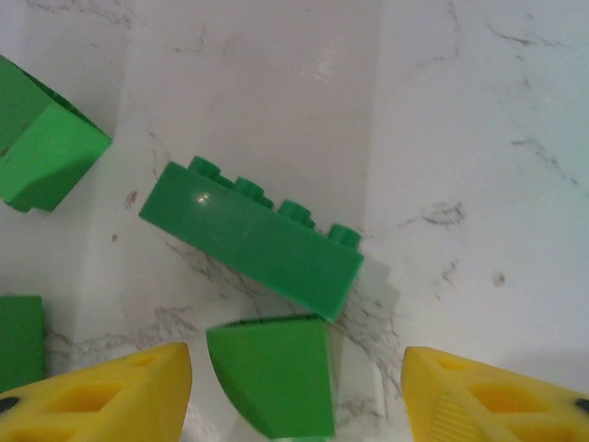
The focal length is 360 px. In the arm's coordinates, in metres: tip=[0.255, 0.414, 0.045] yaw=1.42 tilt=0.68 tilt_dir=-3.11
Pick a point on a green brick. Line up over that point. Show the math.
Green brick: at (272, 366)
Spot straight below the gripper: (296, 363)
Offset right in the picture: about -0.006 m
Offset up in the picture: about -0.001 m
Picture right, in the arm's axes = (cos(yaw), sin(yaw)) = (cos(1.42), sin(1.42)) = (0.150, 0.989)
Picture up, in the arm's axes = (-sin(yaw), cos(yaw)) = (-0.989, 0.150)
Move = offset right * picture right + offset up * picture up = -0.006 * (0.150, 0.989) + (-0.001) * (-0.989, 0.150) = (0.000, -0.006) m
Goal = tip + move = (0.255, 0.414) + (0.000, -0.006) = (0.255, 0.408) m
Length of the move = sqrt(0.000^2 + (-0.006)^2) = 0.006 m
Lined up already (within 0.02 m)? 0.006 < 0.02, so yes
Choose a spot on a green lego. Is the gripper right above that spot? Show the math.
Green lego: at (225, 218)
Spot straight below the gripper: (296, 363)
Offset right in the picture: about -0.019 m
Offset up in the picture: about 0.038 m
Picture right, in the arm's axes = (cos(yaw), sin(yaw)) = (cos(1.42), sin(1.42)) = (0.150, 0.989)
Picture up, in the arm's axes = (-sin(yaw), cos(yaw)) = (-0.989, 0.150)
Move = offset right * picture right + offset up * picture up = -0.019 * (0.150, 0.989) + 0.038 * (-0.989, 0.150) = (-0.040, -0.013) m
Goal = tip + move = (0.255, 0.414) + (-0.040, -0.013) = (0.215, 0.401) m
Length of the move = sqrt((-0.040)^2 + (-0.013)^2) = 0.042 m
Lined up (within 0.02 m)? 0.042 >= 0.02, so no
